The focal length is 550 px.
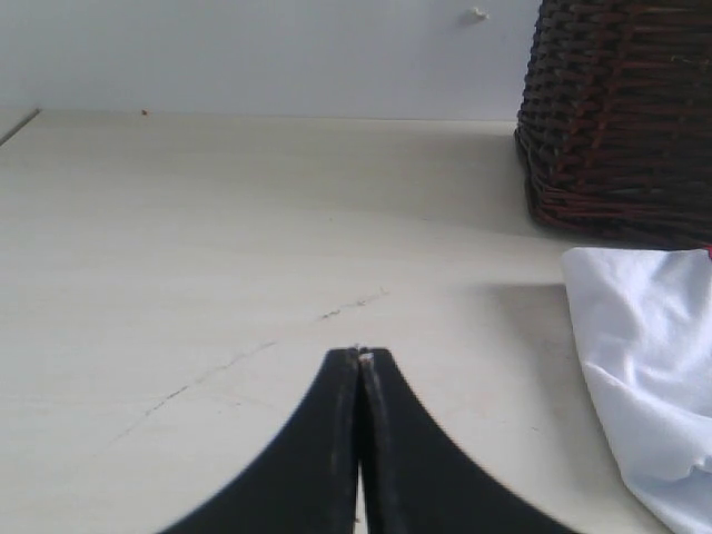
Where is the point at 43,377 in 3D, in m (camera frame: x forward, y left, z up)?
(0.335, 0.188, -0.082)

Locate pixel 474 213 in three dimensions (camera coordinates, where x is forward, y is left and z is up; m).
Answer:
(0.502, -0.110, 0.027)

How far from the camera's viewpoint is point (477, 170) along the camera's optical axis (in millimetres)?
570

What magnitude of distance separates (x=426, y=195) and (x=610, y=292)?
0.701 ft

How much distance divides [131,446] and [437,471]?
273 mm

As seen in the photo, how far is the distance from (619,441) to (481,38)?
0.469 metres

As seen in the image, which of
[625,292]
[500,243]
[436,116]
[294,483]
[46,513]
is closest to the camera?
[294,483]

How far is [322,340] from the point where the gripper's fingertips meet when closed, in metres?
0.248

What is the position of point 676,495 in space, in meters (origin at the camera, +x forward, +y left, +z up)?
(0.275, -0.161, -0.126)

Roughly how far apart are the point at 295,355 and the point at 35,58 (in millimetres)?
523

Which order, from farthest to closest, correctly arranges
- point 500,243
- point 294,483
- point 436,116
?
point 436,116 → point 500,243 → point 294,483

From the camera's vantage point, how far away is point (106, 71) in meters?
0.649

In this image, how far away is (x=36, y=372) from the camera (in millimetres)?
339

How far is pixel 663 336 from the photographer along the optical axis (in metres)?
0.330

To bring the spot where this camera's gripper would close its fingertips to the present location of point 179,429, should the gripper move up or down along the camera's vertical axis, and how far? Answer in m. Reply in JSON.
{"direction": "down", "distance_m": 0.073}

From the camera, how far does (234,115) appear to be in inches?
26.67

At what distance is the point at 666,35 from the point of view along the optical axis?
36.3cm

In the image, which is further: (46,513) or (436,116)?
(436,116)

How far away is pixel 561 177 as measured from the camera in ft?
1.462

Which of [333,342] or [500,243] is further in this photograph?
[500,243]

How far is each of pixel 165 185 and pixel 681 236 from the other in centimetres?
45.7

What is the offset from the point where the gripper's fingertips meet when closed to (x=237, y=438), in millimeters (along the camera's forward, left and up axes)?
(183, 66, -76)

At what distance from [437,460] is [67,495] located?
0.270 meters

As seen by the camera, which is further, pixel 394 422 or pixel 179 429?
pixel 179 429

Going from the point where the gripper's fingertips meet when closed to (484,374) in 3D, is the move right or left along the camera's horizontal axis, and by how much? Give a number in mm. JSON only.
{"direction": "right", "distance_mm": 80}

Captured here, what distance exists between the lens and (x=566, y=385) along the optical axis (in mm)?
338

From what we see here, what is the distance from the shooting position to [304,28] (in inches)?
24.29
